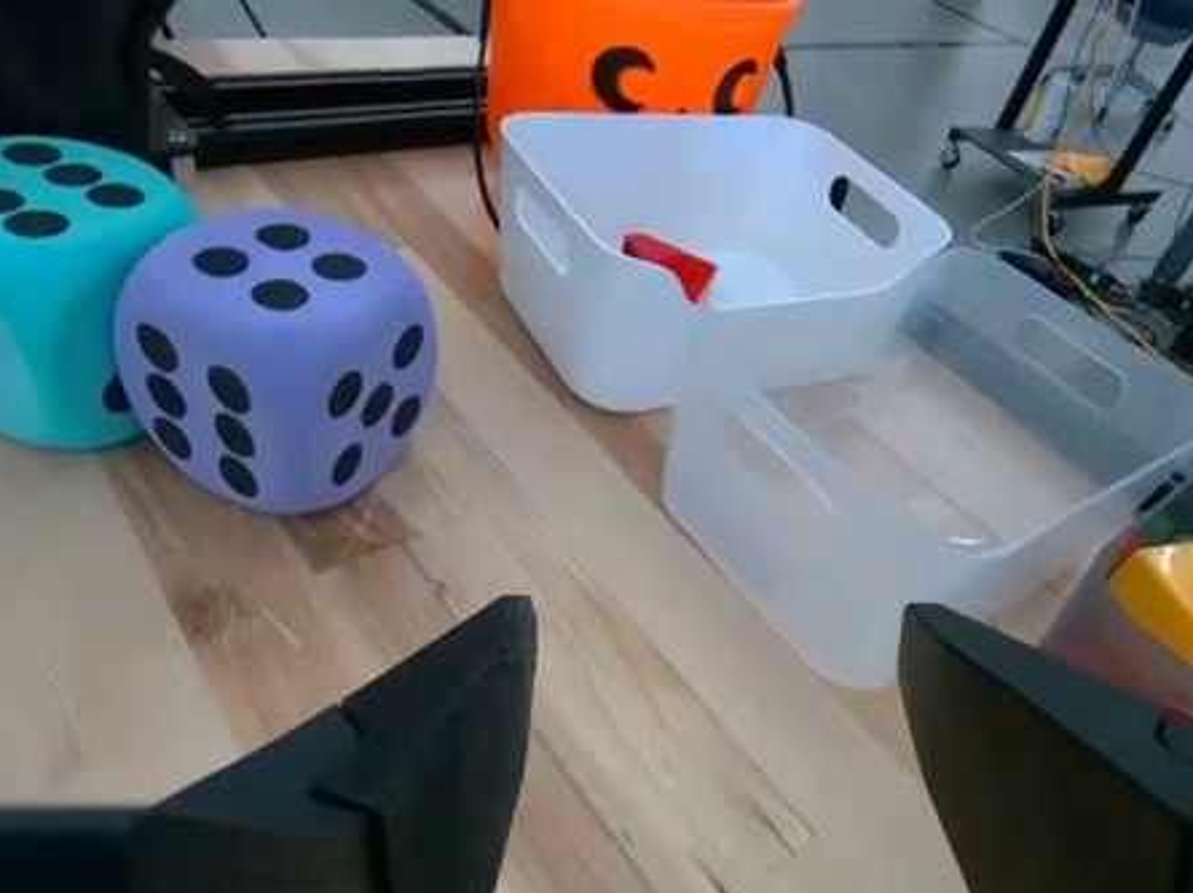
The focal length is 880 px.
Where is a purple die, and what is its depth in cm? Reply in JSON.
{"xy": [272, 317], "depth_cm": 26.3}
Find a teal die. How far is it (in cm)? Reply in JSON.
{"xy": [14, 223], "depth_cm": 26.5}
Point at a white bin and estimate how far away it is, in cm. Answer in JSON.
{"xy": [926, 478], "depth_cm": 41.0}
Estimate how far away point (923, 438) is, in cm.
43.3
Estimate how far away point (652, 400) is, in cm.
39.2
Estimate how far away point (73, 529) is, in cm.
28.7
